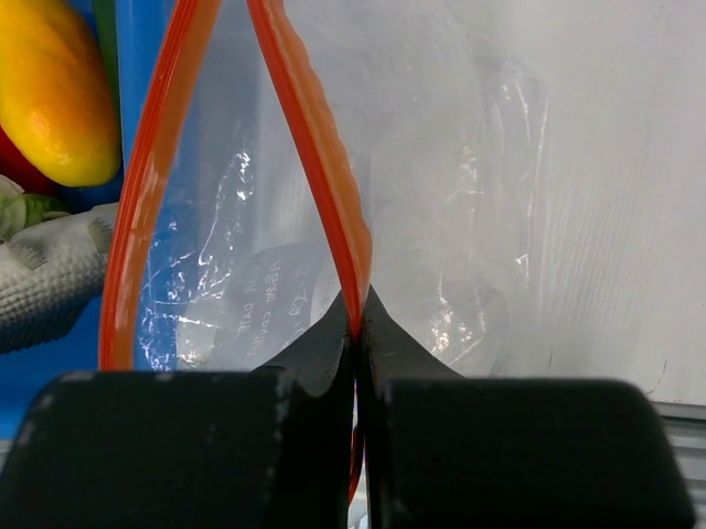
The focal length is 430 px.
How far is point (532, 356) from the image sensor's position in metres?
0.35

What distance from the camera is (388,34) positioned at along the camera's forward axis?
30.3 centimetres

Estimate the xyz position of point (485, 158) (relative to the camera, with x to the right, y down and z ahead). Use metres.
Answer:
(0.096, -0.061, 0.316)

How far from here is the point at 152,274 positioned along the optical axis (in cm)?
21.8

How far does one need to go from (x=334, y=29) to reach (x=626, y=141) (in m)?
0.23

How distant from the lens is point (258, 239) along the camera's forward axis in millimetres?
318

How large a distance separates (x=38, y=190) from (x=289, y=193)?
167 mm

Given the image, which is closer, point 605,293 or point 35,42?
point 35,42

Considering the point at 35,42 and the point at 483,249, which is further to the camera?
the point at 483,249

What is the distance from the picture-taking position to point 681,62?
31.3 centimetres

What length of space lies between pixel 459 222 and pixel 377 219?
61mm

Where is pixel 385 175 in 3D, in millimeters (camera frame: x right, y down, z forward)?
(23, -49, 320)

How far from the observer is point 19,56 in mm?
248

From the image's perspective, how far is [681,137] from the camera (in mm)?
322

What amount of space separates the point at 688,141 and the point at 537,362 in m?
0.20

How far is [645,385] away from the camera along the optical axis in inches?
13.94

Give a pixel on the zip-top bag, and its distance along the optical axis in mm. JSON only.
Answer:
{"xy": [463, 198], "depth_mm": 321}

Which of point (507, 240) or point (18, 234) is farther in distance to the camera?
point (507, 240)
